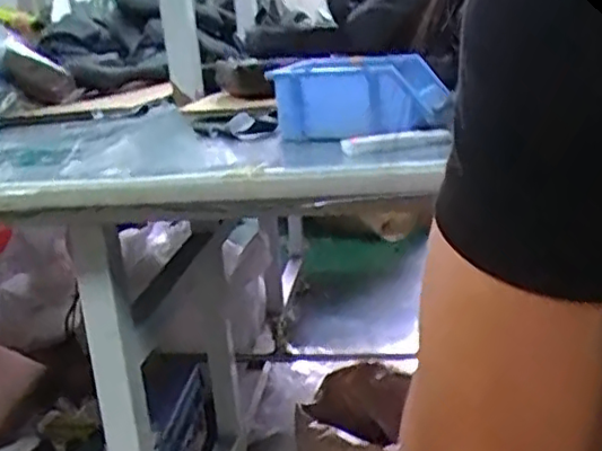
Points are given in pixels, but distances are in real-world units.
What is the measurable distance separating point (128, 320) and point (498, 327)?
0.627 metres

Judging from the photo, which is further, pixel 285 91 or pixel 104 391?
pixel 104 391

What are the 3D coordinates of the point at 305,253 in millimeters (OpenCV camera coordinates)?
(15, 93, 2368)

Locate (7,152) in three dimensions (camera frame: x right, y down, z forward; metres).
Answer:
(-0.388, -0.096, 0.917)

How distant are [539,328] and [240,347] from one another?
1.379m

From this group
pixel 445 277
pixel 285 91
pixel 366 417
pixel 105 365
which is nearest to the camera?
pixel 445 277

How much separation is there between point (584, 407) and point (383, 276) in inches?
97.91

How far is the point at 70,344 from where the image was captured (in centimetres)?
173.0

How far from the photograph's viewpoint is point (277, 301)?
6.102 ft

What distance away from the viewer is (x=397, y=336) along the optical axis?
7.411 feet

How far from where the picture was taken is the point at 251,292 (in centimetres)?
168.4

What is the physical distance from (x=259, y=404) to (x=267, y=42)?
81.8 cm

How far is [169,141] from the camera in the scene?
3.341 feet

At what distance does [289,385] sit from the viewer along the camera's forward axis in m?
1.623

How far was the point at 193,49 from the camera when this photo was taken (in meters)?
1.145

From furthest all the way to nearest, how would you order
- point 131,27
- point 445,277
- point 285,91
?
1. point 131,27
2. point 285,91
3. point 445,277

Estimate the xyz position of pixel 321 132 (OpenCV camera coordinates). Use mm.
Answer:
(22, -100, 762)

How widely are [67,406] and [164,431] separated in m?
0.232

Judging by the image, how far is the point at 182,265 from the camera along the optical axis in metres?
1.080

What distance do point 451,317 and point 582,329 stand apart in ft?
0.135

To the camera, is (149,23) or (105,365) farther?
(149,23)

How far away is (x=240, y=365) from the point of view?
1544mm

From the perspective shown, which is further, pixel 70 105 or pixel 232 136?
pixel 70 105
